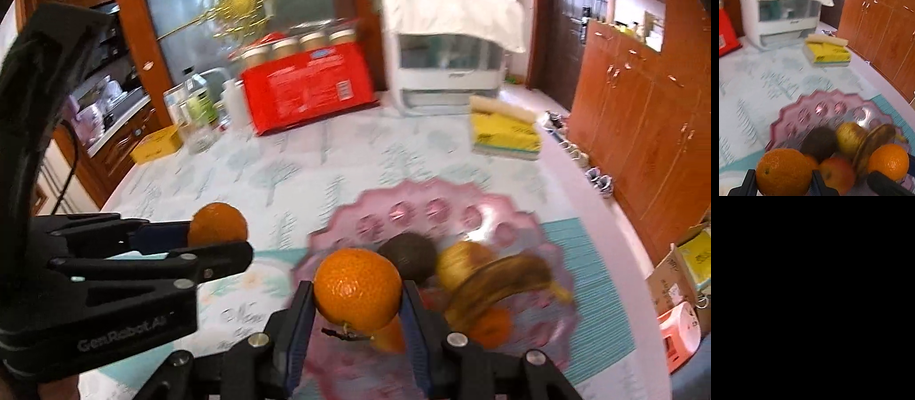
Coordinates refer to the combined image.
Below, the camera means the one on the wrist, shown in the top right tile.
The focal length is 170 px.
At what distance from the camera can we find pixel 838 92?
34.8cm

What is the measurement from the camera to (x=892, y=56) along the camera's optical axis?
5.684 feet

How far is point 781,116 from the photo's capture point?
0.27 metres

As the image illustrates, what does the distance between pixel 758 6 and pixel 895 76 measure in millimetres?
1742

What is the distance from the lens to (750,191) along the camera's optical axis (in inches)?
3.14

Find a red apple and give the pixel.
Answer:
(837, 175)

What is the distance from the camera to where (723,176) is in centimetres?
23.3

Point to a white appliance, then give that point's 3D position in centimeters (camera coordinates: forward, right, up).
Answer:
(784, 7), at (47.3, -8.6, 29.9)

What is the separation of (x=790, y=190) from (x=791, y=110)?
0.681 ft

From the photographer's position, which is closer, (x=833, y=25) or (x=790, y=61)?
(x=790, y=61)

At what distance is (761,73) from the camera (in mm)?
450

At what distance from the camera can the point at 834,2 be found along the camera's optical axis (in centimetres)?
264.8

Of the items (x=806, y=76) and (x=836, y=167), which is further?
(x=806, y=76)

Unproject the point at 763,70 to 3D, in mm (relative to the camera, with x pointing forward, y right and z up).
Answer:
(460, -150, 84)

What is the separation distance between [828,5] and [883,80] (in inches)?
12.69

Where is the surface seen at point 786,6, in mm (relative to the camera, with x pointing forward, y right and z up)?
(474, -80, 304)

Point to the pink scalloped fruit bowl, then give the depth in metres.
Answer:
(808, 101), 0.321 metres

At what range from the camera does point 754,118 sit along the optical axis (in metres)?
0.34

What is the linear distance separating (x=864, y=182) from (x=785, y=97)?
0.26m

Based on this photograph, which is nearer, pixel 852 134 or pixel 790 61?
pixel 852 134
